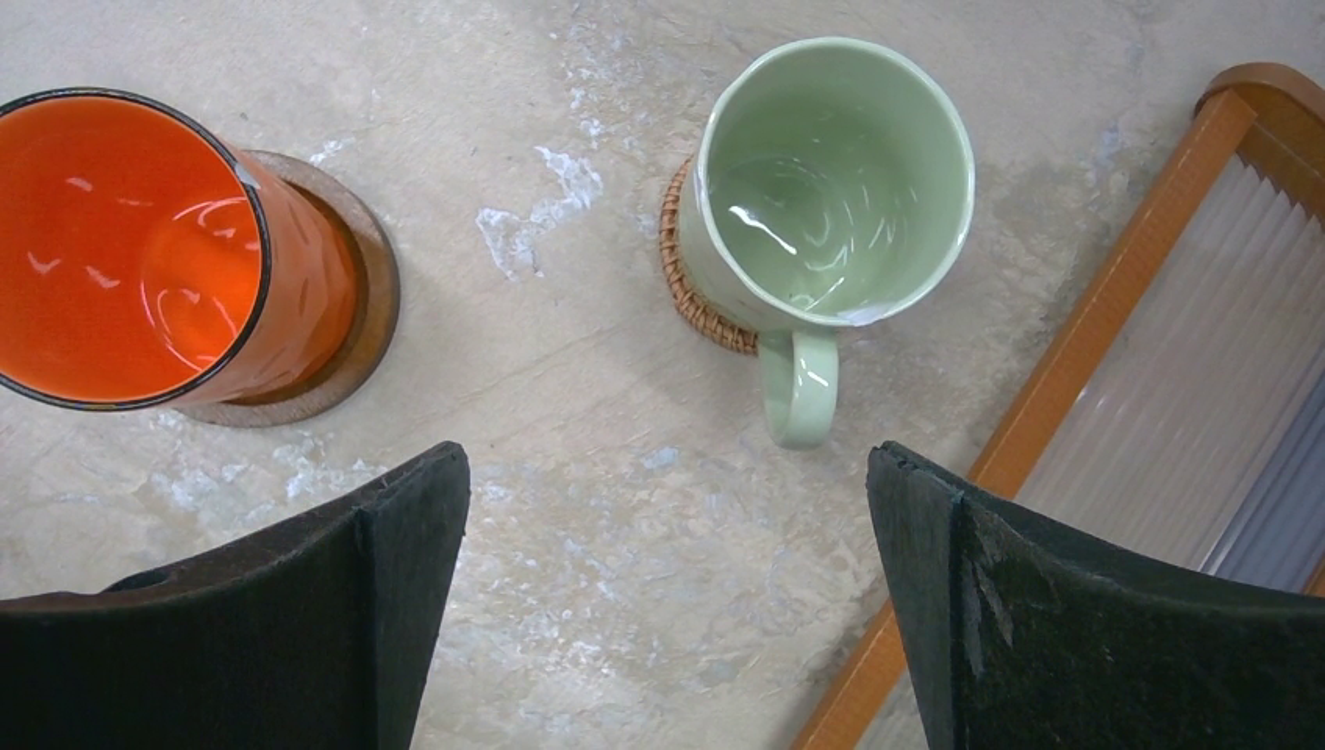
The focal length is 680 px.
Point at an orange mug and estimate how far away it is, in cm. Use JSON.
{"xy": [177, 266], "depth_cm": 25.5}
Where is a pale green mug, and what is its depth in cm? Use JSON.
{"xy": [830, 180], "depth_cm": 27.9}
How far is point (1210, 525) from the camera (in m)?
0.324
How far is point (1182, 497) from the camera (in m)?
0.322
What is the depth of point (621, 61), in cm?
29.2
